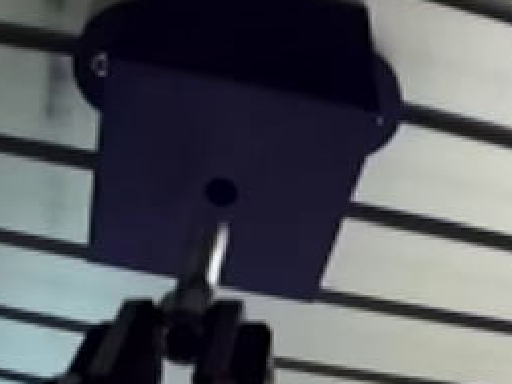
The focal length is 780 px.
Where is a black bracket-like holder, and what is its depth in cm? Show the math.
Location: (238, 84)
Endpoints: (97, 106), (364, 159)
Span in the image = √((364 − 97)² + (159 − 106)²) = 272 px
Real span ≈ 7.5 cm
Distance = focal length × real span ÷ span in the image = 780 × 7.5 ÷ 272 = 21.5 cm
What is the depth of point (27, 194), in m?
0.31
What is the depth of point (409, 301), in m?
0.35
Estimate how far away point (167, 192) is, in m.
0.22
